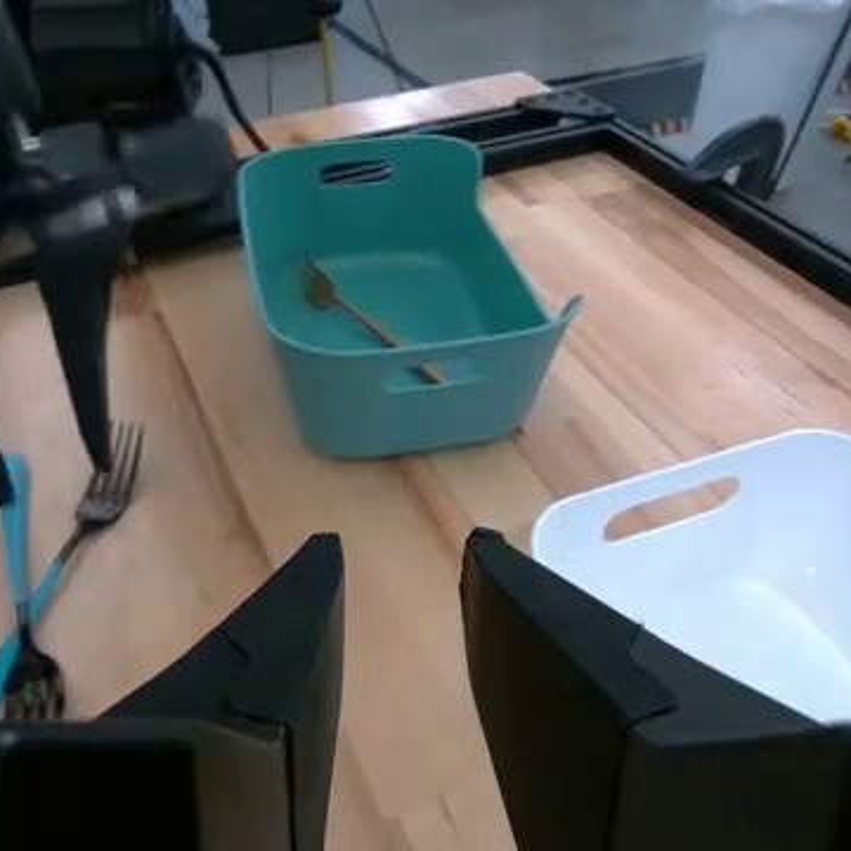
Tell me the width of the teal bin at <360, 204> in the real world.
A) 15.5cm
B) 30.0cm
A
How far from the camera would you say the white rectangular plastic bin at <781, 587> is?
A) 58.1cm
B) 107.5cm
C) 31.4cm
C
